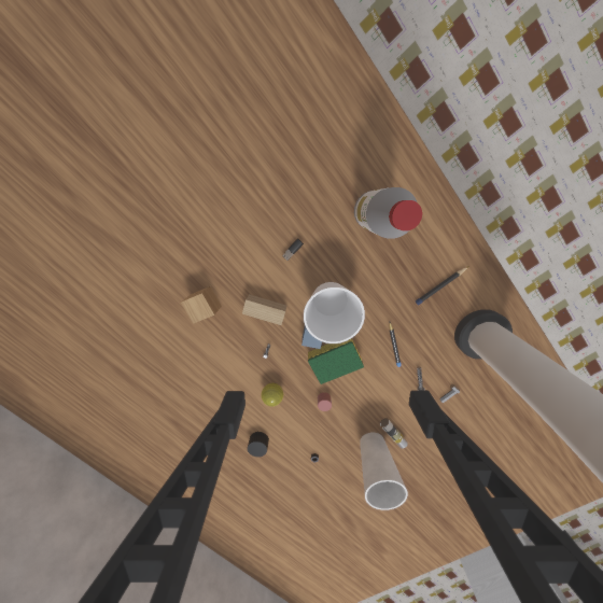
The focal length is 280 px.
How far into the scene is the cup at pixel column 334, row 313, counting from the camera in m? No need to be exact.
0.49 m
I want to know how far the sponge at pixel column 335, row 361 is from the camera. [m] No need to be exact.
0.49 m
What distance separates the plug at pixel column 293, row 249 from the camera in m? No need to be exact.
0.45 m
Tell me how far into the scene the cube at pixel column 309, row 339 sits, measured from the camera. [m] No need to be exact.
0.48 m
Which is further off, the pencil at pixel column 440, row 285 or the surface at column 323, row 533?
the surface at column 323, row 533
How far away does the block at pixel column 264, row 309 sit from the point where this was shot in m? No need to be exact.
0.47 m
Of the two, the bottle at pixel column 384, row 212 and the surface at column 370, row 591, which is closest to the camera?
the bottle at pixel column 384, row 212
